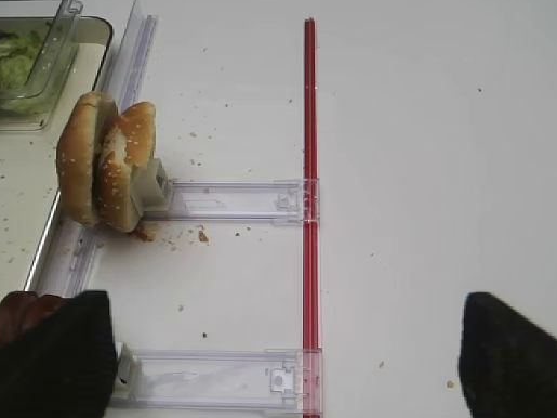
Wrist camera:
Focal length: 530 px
Would you say the patties at (26, 317) is less than 0.3 metres from the gripper's fingertips? Reply YES or NO. -> YES
